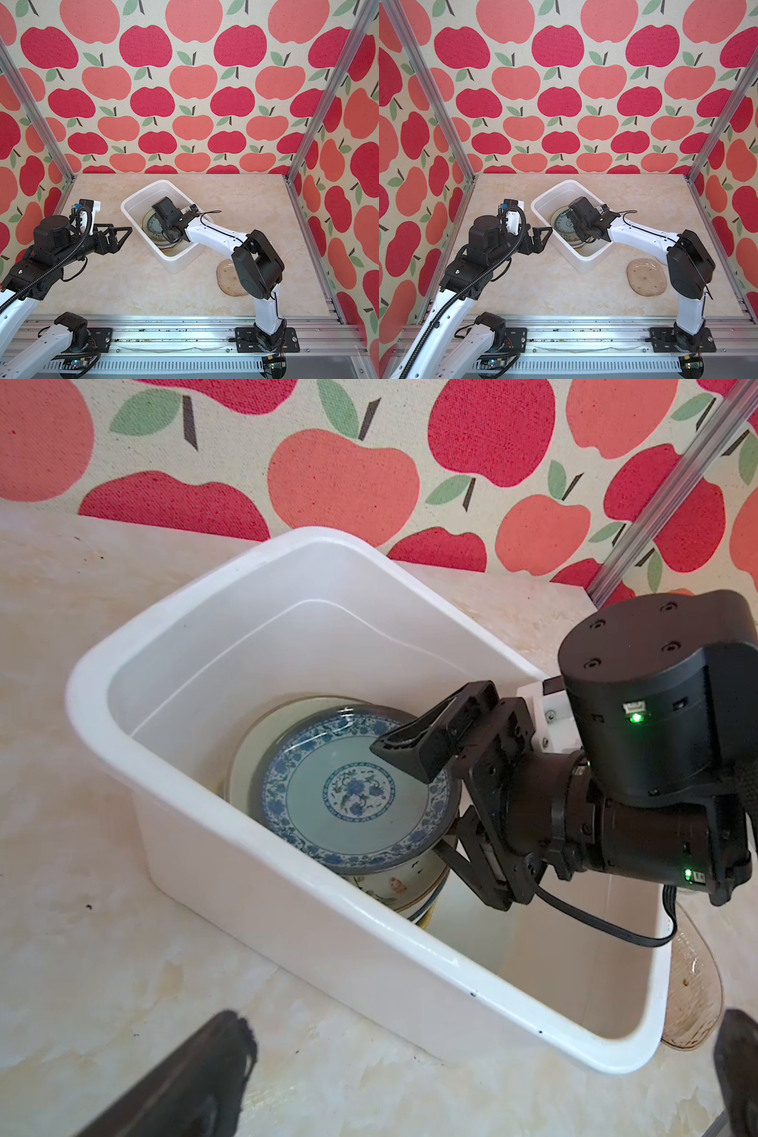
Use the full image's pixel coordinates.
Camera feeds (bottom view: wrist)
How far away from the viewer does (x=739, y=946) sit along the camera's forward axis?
51.2cm

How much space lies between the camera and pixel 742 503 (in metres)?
0.64

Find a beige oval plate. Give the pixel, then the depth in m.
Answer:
[693,983], 0.462 m

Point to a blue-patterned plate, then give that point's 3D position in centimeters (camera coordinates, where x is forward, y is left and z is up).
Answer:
(346,789), at (39.9, 2.2, -2.4)

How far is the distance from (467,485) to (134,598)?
42.4 cm

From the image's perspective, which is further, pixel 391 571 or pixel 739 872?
pixel 391 571

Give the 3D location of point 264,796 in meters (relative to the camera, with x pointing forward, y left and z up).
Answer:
(0.371, 0.076, -0.025)

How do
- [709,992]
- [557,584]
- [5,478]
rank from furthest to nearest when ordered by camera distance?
[557,584]
[5,478]
[709,992]

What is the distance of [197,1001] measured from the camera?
0.35m

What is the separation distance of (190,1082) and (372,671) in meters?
0.35

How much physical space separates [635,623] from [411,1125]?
13.37 inches

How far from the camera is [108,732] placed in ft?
0.75

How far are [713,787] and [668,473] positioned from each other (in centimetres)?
80.7

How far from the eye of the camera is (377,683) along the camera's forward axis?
1.395ft

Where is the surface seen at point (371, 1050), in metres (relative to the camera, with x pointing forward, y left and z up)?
(0.356, 0.002, -0.196)

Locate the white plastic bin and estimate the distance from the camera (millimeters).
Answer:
(100,686), 240 millimeters

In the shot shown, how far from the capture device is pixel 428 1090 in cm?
35.1

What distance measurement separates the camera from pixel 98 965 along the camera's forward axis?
1.127 feet

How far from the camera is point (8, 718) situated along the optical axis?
0.41 m

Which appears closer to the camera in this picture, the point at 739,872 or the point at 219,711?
the point at 739,872
